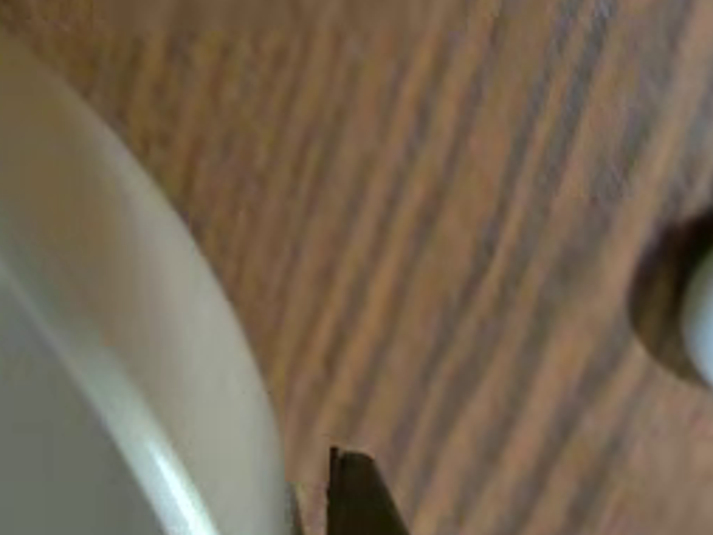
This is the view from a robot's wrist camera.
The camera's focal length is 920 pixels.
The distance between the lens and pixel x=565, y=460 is 11.7 cm.
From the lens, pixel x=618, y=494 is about 11.7 cm away.
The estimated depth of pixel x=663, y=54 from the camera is 10.2 cm.
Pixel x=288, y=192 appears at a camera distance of 11.1 cm.
